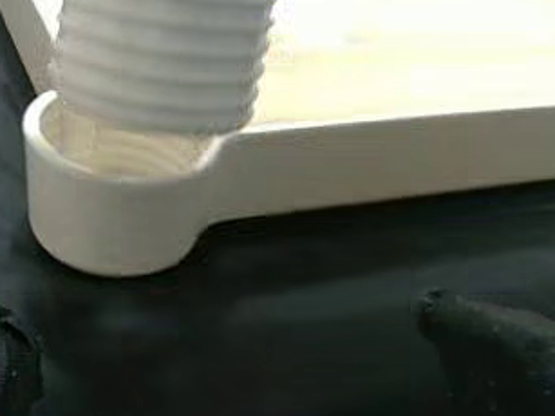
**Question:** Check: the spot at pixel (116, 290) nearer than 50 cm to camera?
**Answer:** yes

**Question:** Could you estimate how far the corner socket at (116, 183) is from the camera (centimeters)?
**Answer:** about 18.8 cm

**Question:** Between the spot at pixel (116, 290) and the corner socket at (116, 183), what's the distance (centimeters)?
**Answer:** about 3.1 cm

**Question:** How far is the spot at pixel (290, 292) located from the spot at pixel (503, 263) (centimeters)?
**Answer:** about 7.8 cm

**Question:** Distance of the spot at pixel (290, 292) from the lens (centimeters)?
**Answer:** about 21.4 cm

